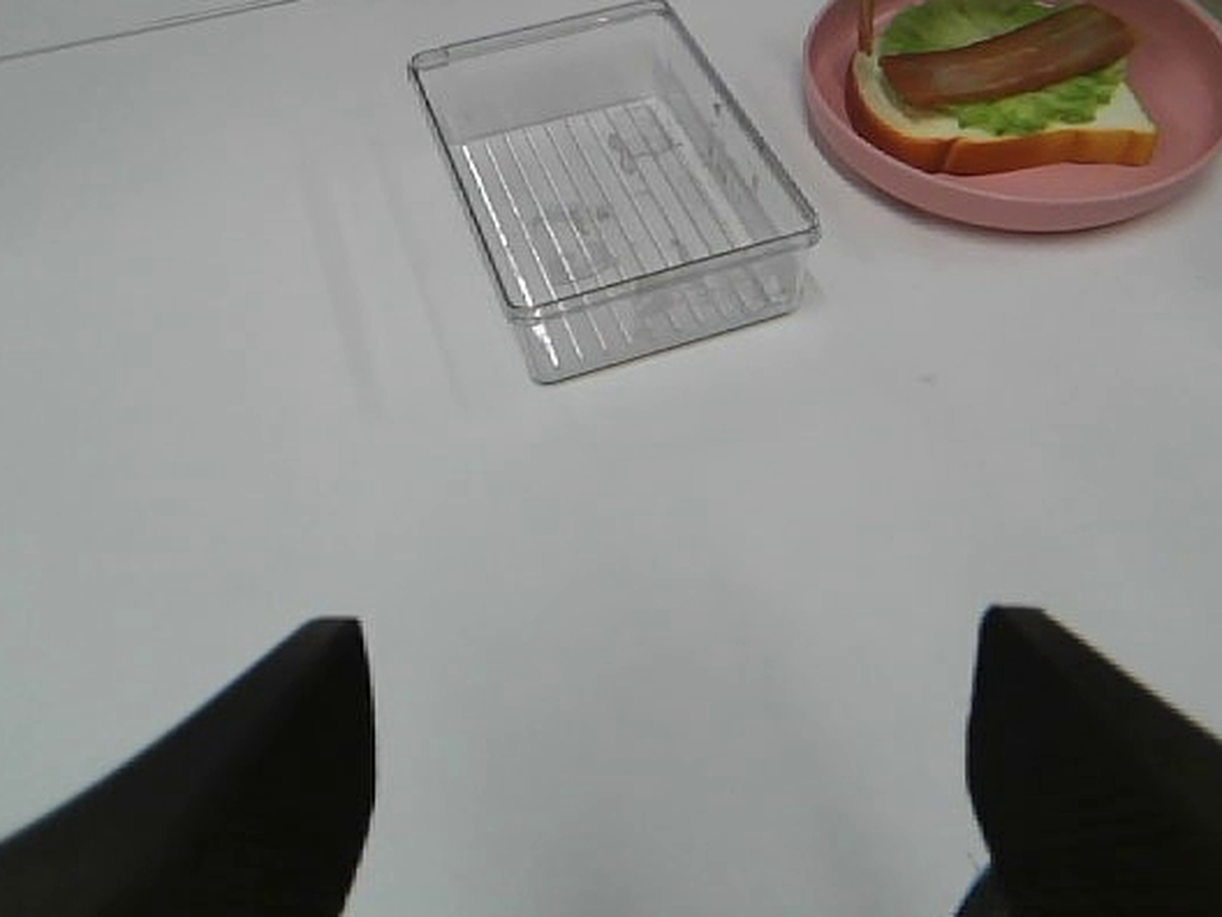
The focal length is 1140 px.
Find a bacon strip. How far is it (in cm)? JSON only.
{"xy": [1079, 38], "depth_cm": 56.4}
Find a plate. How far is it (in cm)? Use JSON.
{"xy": [1183, 61], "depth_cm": 58.0}
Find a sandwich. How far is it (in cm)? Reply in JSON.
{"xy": [982, 82], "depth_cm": 54.8}
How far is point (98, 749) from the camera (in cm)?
37.6
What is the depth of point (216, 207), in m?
0.55
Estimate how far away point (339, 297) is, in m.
0.51
